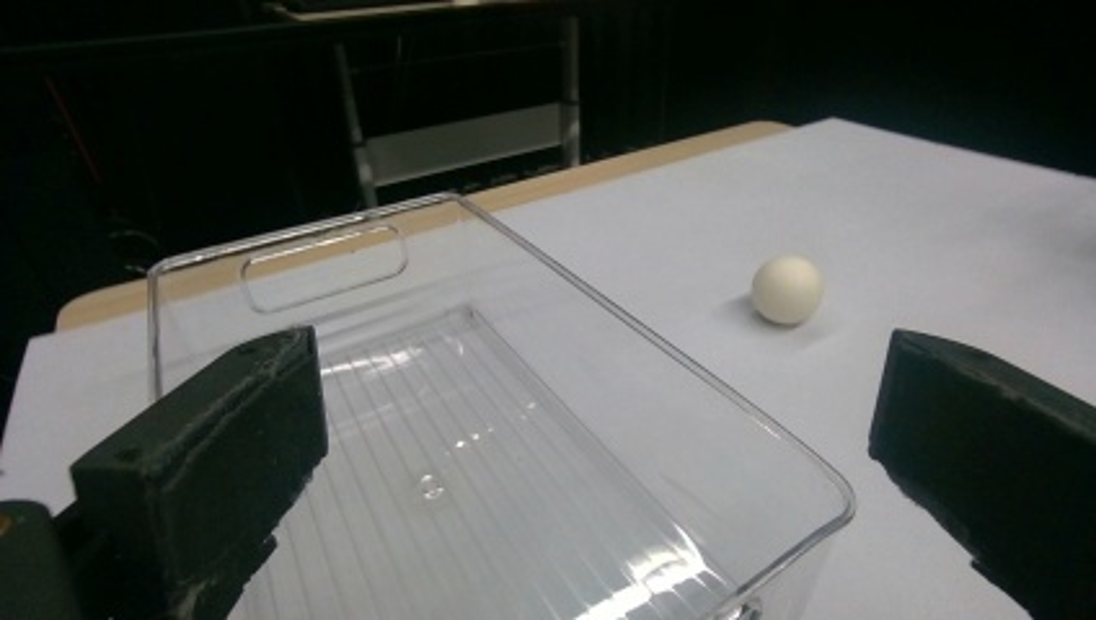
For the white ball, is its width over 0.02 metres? yes
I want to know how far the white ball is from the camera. 0.32 metres
